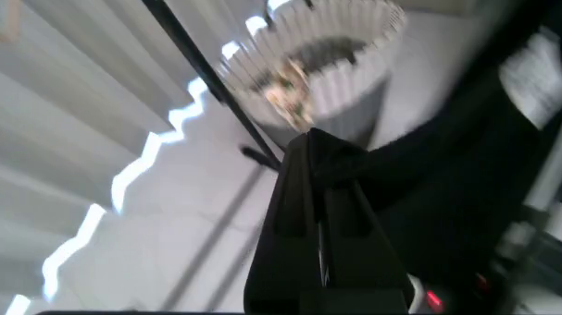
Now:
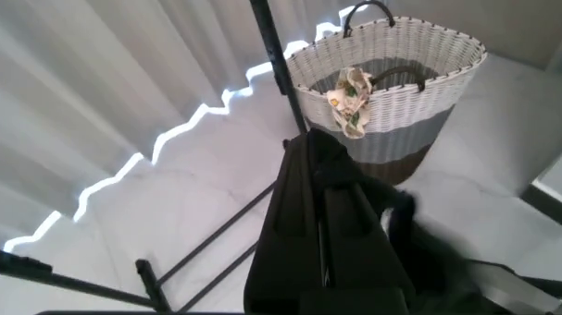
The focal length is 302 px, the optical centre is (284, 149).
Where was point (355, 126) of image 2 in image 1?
[301, 117]
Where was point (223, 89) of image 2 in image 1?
[168, 111]
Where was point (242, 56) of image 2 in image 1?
[177, 72]
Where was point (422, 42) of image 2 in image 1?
[344, 18]
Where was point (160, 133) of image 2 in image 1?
[113, 176]
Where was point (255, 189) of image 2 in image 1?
[222, 205]
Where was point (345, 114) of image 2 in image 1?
[288, 108]
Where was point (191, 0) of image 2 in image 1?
[103, 32]
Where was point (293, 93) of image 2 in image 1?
[231, 100]
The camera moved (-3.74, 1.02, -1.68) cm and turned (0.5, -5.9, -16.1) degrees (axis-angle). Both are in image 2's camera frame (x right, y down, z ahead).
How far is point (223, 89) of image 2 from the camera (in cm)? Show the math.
Same point in image 1: (168, 111)
Lens distortion: small
Corrected for the turn = (168, 111) rotated by (-0.5, 5.9, 16.1) degrees = (216, 89)
Disparity in x = 216 − 223 = -7 px, too small to triangulate
Depth ≈ 143.0 cm
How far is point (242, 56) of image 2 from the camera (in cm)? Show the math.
Same point in image 1: (177, 72)
Lens distortion: small
Corrected for the turn = (177, 72) rotated by (-0.5, 5.9, 16.1) degrees = (235, 55)
Disparity in x = 235 − 242 = -7 px, too small to triangulate
Depth ≈ 138.9 cm
